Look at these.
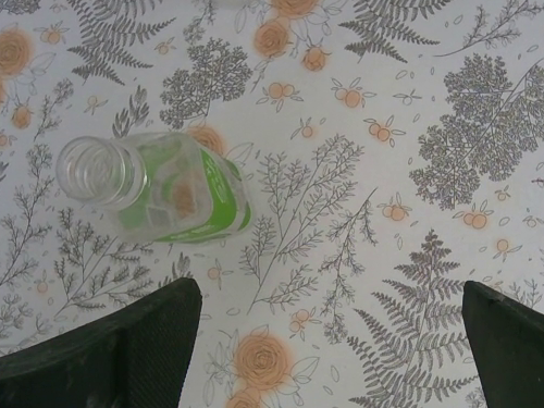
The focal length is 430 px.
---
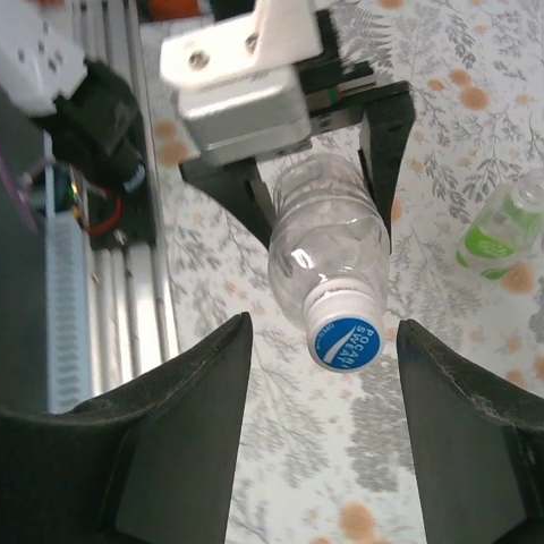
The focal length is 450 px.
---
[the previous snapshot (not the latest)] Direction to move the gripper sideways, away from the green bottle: right.
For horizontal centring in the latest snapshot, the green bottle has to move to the left.
